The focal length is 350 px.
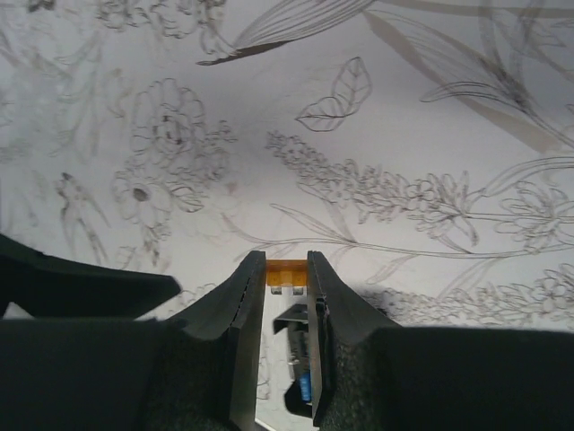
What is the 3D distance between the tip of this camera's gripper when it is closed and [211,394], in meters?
0.091

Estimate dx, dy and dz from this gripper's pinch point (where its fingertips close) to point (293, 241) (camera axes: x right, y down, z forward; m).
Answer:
(0.009, 0.003, 0.158)

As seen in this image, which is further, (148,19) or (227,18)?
(148,19)

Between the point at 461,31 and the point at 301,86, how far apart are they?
116 millimetres

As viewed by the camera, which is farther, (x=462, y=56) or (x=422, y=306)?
(x=422, y=306)

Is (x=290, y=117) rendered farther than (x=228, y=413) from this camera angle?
Yes

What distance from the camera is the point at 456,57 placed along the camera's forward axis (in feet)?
0.742

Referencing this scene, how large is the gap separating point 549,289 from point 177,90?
346 millimetres

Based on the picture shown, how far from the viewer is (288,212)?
1.000 ft

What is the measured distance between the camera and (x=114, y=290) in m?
0.219

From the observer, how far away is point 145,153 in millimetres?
379

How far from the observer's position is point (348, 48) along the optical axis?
0.258 metres

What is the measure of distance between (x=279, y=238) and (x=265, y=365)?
5.14 inches

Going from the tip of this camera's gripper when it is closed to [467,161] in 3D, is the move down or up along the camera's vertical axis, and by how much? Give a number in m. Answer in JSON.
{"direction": "up", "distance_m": 0.055}

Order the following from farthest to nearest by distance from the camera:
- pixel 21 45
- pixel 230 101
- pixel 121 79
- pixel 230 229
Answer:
1. pixel 21 45
2. pixel 121 79
3. pixel 230 229
4. pixel 230 101

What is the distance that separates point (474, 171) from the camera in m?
0.231

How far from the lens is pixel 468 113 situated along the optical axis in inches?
8.96

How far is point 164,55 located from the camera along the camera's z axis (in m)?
0.345

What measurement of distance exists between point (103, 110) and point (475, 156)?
38.7 cm

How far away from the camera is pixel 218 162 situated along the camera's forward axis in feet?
1.094

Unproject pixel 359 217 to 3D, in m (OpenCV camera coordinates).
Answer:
(0.054, 0.000, 0.275)

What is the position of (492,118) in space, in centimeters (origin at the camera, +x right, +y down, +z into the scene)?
(12.9, -6.3, 22.2)

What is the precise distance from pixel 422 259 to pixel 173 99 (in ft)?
0.900

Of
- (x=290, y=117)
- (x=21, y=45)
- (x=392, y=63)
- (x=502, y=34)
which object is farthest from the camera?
(x=21, y=45)

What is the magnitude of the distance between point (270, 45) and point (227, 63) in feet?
0.151

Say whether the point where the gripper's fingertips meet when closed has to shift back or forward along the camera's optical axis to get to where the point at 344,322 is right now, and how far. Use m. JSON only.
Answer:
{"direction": "back", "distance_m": 0.074}

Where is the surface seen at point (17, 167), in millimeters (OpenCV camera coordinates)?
(-404, -74, 517)
